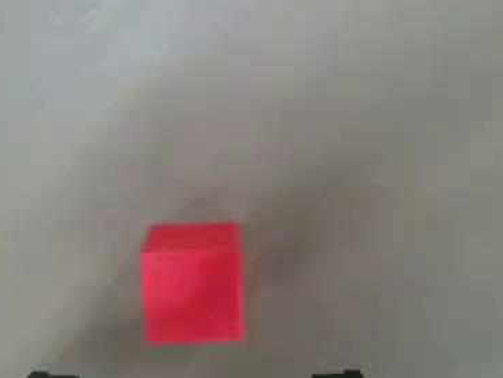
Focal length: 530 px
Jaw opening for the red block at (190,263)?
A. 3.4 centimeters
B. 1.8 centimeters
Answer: A. 3.4 centimeters
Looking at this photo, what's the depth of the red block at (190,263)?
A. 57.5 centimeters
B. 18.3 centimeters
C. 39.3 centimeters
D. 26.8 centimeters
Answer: B. 18.3 centimeters
